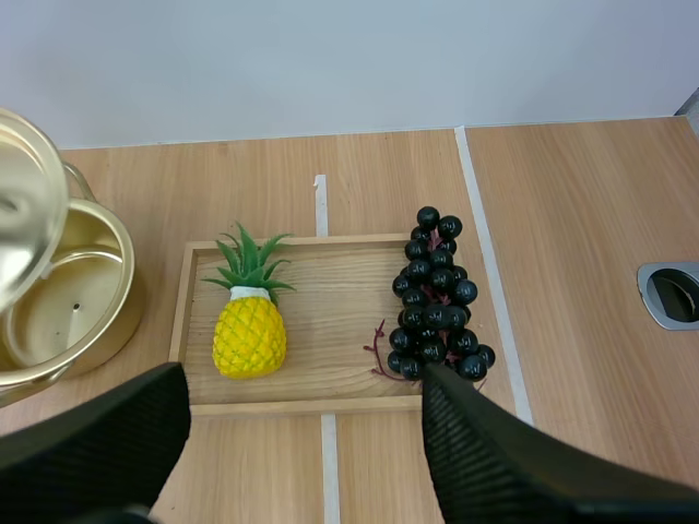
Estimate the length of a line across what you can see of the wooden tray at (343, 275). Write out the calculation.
Physical span ≈ 15.6 cm
Edge pixels: (289, 239), (296, 412)
Apparent span = √((296 - 289)² + (412 - 239)²) = 173 px
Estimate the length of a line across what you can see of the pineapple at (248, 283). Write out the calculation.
Physical span ≈ 12.5 cm
Edge pixels: (244, 228), (256, 377)
Apparent span = √((256 - 244)² + (377 - 228)²) = 149 px
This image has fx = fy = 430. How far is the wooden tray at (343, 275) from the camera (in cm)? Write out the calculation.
Distance = focal length · physical span / apparent span = 430 · 15.6 / 173 = 38.8 cm
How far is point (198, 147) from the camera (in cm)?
48.6
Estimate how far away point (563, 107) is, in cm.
47.3
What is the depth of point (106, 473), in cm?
8.0
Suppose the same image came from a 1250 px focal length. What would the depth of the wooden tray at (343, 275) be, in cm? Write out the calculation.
Distance = focal length · physical span / apparent span = 1250 · 15.6 / 173 = 112.7 cm
